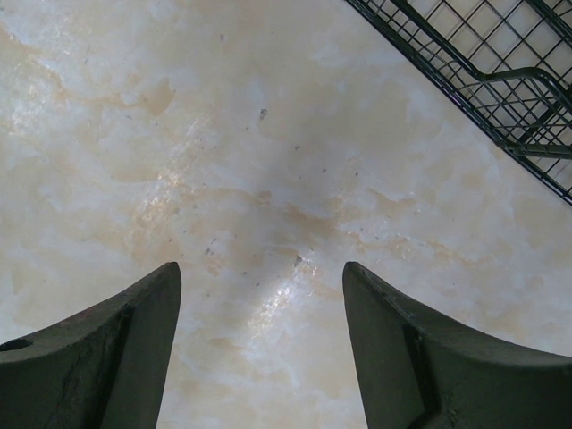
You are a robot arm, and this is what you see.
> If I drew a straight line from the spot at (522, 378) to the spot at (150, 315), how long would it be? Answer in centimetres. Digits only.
9.0
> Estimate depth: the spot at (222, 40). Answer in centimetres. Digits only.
20.0
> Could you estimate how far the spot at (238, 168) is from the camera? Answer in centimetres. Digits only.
21.4
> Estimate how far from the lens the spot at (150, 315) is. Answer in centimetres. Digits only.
10.7
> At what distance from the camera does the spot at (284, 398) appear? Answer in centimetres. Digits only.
24.3
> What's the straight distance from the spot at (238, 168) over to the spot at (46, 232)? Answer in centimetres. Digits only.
11.8
